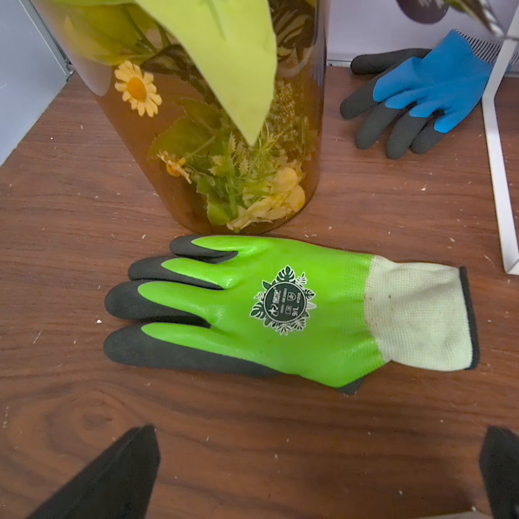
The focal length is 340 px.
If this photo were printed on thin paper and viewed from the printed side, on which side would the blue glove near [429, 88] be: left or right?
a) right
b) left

a

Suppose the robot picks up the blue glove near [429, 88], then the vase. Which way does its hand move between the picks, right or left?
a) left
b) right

a

